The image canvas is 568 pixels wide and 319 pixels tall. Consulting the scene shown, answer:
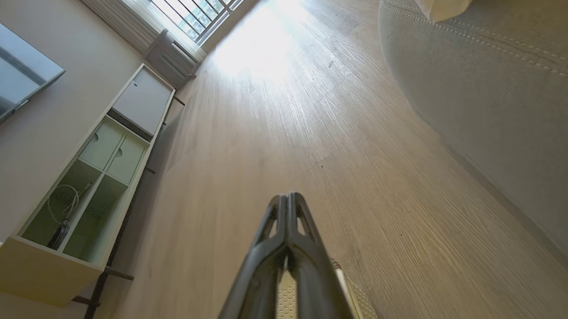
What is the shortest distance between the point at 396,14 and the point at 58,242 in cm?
144.5

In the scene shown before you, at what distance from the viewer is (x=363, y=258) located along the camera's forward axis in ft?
1.832

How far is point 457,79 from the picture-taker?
270 mm

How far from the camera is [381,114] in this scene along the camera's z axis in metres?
0.759

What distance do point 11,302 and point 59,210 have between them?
43.5cm

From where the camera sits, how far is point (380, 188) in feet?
2.045

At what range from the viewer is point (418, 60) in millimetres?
328

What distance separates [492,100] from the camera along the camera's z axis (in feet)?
0.771

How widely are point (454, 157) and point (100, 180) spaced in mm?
1576

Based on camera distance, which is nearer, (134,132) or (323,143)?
(323,143)

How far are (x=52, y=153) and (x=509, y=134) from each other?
87.23 inches

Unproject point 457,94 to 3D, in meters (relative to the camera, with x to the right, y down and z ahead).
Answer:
(0.187, -0.070, 0.286)

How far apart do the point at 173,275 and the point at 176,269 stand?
2.3 cm

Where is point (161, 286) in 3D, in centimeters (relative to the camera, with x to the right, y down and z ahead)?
(-48.1, 50.0, 105.8)

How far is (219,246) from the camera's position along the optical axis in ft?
3.082

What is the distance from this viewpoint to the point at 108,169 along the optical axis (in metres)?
1.479

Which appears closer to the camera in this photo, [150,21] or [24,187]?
[24,187]

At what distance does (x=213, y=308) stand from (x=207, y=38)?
11.380 feet

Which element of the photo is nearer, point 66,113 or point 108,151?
point 108,151

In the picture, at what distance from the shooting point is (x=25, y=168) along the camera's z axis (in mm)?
1513

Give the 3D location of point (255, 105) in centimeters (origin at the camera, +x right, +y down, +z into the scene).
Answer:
(-15.1, -28.7, 143.3)

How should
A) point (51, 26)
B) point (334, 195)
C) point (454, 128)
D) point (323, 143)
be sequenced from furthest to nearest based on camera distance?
point (51, 26) → point (323, 143) → point (334, 195) → point (454, 128)

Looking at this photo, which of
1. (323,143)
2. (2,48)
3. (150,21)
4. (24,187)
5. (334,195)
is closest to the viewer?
(334,195)
